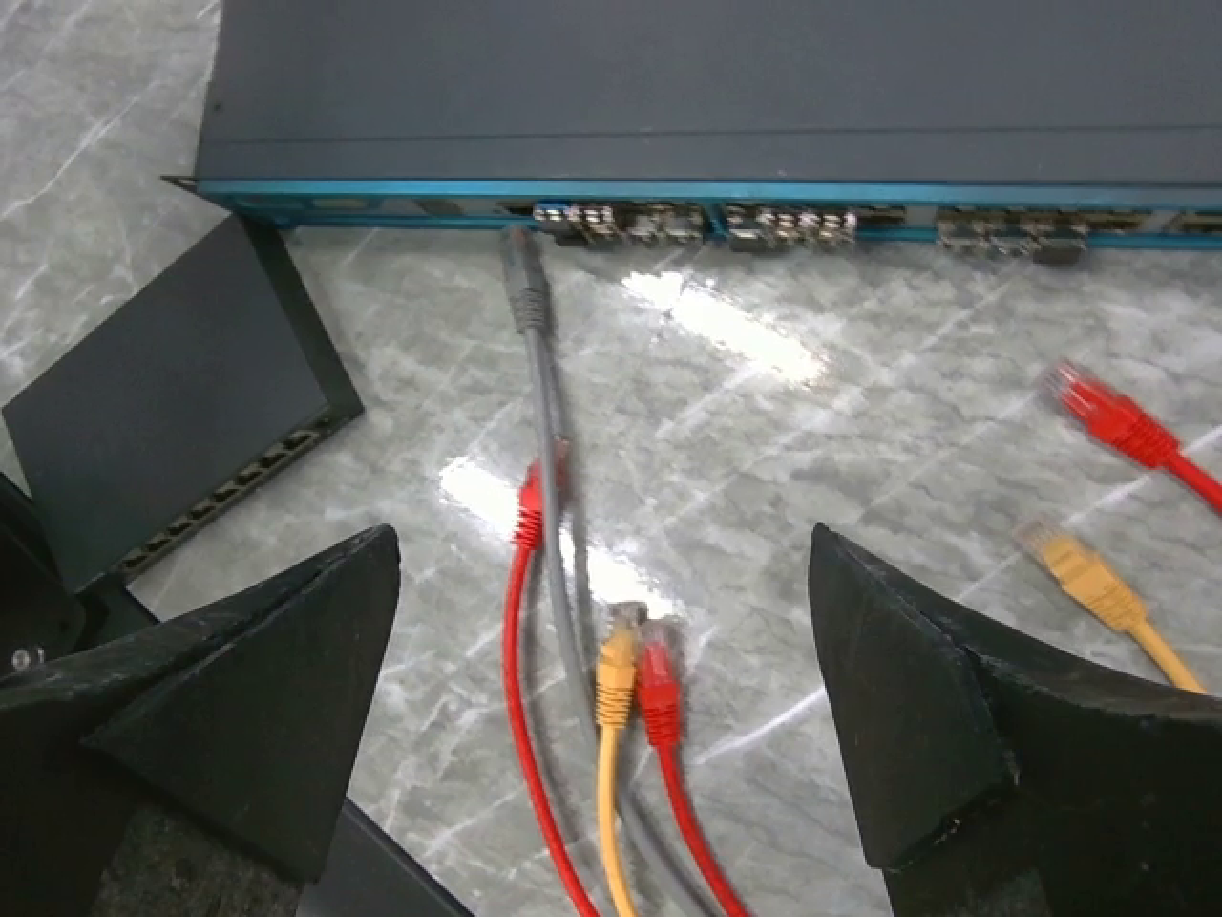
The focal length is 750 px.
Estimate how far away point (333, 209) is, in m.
0.305
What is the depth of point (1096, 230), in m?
0.229
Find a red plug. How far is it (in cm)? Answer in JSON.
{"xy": [1114, 419], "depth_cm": 22.7}
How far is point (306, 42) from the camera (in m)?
0.291
